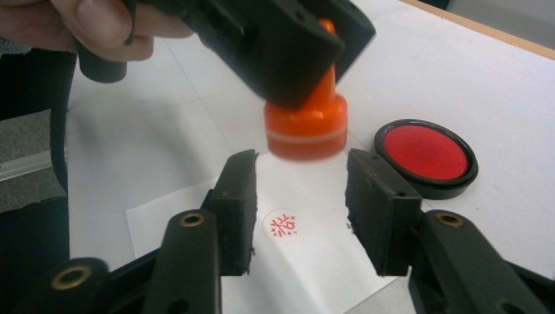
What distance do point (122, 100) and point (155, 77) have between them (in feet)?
0.137

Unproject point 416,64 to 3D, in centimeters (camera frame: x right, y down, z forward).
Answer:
(15.4, -10.1, 31.2)

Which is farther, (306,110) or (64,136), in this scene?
(64,136)

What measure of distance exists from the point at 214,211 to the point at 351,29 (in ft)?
0.206

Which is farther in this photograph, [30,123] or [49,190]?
[30,123]

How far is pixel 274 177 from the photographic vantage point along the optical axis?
0.192 m

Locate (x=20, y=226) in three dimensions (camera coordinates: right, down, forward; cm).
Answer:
(-22.3, 6.1, 24.6)

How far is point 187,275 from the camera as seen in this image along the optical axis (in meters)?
0.052

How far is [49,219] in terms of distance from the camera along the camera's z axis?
10.04 inches

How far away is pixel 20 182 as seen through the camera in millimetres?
1038

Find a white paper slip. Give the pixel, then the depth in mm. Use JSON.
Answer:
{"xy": [314, 261], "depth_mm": 151}

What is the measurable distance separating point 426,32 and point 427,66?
103 millimetres

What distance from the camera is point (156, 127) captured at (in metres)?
0.226

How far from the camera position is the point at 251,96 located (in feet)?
0.853

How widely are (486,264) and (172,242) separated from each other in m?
0.063

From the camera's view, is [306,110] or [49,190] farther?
[49,190]

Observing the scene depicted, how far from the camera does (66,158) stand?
0.206 metres

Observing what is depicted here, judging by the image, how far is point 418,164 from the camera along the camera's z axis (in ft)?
0.617
